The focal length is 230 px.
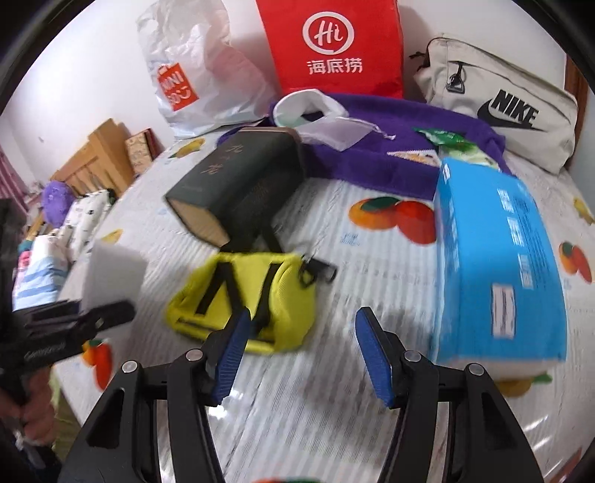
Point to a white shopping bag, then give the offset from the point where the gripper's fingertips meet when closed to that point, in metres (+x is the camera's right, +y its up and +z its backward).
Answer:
(193, 74), offset (-0.184, 0.336, -0.136)

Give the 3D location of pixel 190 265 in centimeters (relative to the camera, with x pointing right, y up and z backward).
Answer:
(-10.7, -1.3, -20.0)

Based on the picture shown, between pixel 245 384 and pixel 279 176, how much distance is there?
16.9 centimetres

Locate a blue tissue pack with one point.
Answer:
(498, 260)

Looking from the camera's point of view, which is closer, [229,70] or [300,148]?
[300,148]

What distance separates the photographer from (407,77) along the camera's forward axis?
0.323m

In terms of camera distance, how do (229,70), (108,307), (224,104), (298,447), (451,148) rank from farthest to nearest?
(224,104), (229,70), (451,148), (108,307), (298,447)

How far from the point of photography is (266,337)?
0.128 metres

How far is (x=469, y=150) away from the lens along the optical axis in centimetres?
19.0

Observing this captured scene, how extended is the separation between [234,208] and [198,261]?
0.075 m

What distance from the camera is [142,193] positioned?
31.7cm

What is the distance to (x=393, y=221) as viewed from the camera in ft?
0.621

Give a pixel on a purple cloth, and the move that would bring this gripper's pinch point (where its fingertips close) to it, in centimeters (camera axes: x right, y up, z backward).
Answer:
(394, 149), offset (11.5, 16.6, -12.0)

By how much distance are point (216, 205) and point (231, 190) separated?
17mm

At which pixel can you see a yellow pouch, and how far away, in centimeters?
[245,297], 15.1 centimeters

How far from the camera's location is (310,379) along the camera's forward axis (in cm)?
12.7

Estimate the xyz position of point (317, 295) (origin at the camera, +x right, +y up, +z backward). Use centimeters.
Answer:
(1.1, -3.1, -16.2)

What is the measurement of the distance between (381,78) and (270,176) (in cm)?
28.4

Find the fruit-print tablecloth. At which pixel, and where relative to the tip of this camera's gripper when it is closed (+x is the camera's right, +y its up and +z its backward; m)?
(335, 390), offset (0.019, -0.047, 0.010)

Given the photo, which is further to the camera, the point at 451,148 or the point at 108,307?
the point at 451,148

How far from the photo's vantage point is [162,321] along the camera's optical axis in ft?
0.546

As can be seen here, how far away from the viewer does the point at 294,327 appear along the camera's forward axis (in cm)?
13.1

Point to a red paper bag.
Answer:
(335, 48)
